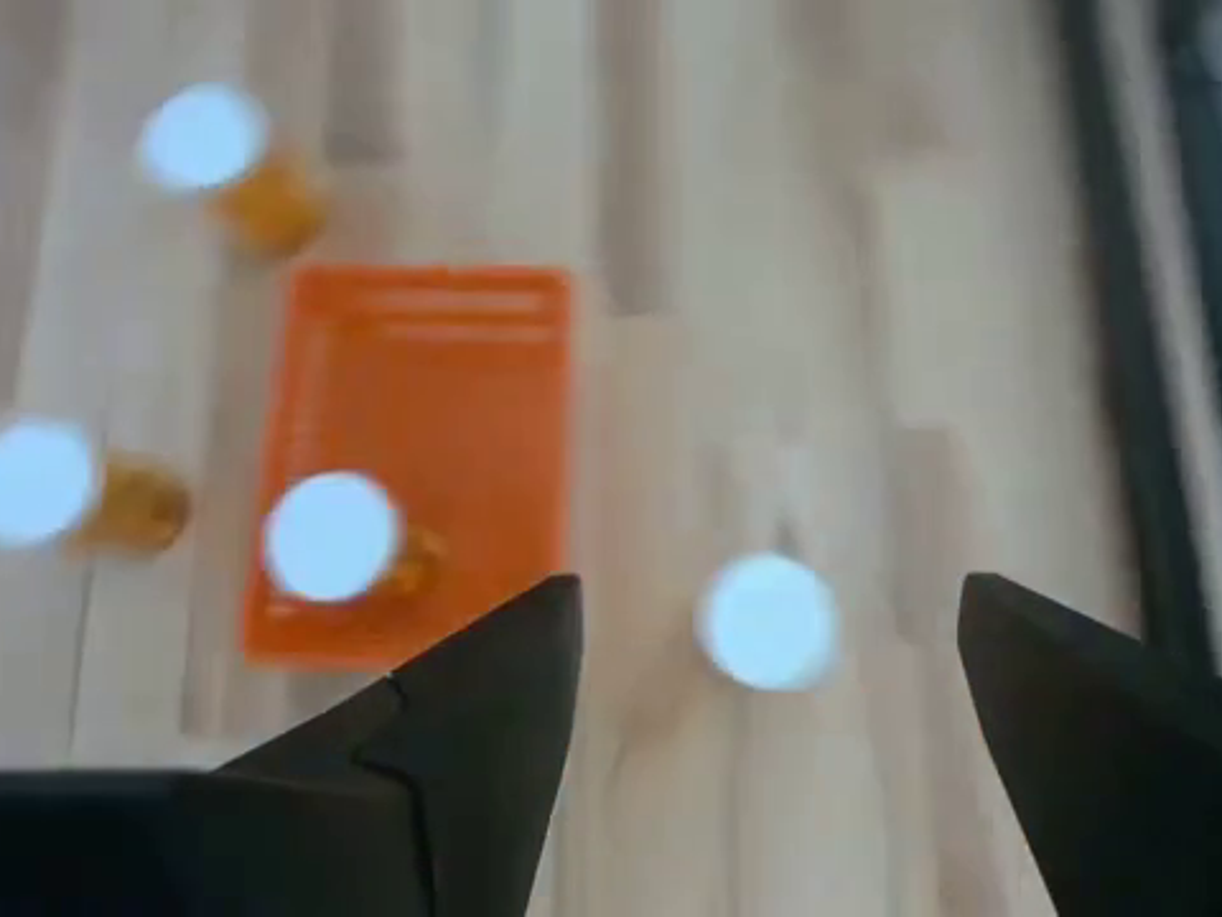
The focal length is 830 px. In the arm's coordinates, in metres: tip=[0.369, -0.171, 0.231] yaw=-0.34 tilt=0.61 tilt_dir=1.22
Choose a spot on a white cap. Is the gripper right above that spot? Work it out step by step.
White cap: pixel (770, 622)
Spot straight below the gripper: (720, 645)
Error right in the image ~ 0.018 m
Error up in the image ~ 0.007 m
Image right, in the arm's axes = (cos(yaw), sin(yaw)) = (cos(-0.34), sin(-0.34)) = (0.943, -0.333)
Image up, in the arm's axes = (-sin(yaw), cos(yaw)) = (0.333, 0.943)
Move = error right * image right + error up * image up = 0.018 * (0.943, -0.333) + 0.007 * (0.333, 0.943) = (0.019, 0.001) m
Target = tip + move = (0.369, -0.171) + (0.019, 0.001) = (0.388, -0.170) m
Distance to move = sqrt(0.019**2 + 0.001**2) = 0.019 m
Lined up (within 0.02 m)? 0.019 < 0.02, so yes
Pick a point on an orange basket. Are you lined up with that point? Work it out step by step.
Orange basket: pixel (423, 347)
Spot straight below the gripper: (720, 645)
Error right in the image ~ -0.128 m
Error up in the image ~ 0.130 m
Image right, in the arm's axes = (cos(yaw), sin(yaw)) = (cos(-0.34), sin(-0.34)) = (0.943, -0.333)
Image up, in the arm's axes = (-sin(yaw), cos(yaw)) = (0.333, 0.943)
Move = error right * image right + error up * image up = -0.128 * (0.943, -0.333) + 0.130 * (0.333, 0.943) = (-0.077, 0.165) m
Target = tip + move = (0.369, -0.171) + (-0.077, 0.165) = (0.292, -0.006) m
Distance to move = sqrt((-0.077)**2 + 0.165**2) = 0.182 m
Lined up (within 0.02 m)? 0.182 >= 0.02, so no
